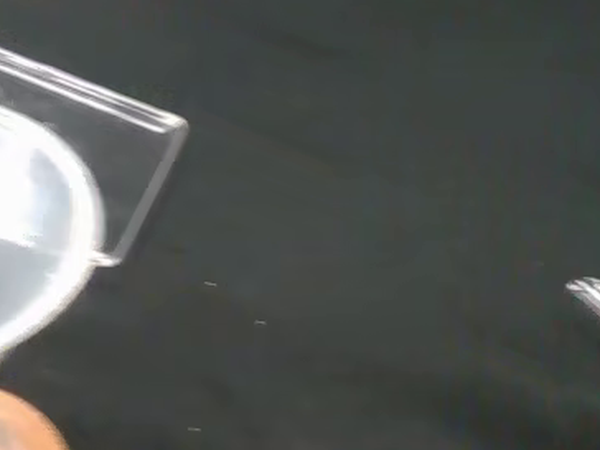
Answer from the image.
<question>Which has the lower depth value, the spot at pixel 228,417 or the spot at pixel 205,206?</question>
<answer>The spot at pixel 228,417</answer>
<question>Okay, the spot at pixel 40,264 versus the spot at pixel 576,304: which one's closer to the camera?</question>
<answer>The spot at pixel 40,264</answer>
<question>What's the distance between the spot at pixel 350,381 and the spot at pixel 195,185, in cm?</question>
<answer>11.6 cm</answer>
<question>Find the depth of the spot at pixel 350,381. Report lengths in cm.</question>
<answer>41.0 cm</answer>
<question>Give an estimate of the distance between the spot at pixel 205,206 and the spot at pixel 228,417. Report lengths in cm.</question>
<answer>10.5 cm</answer>
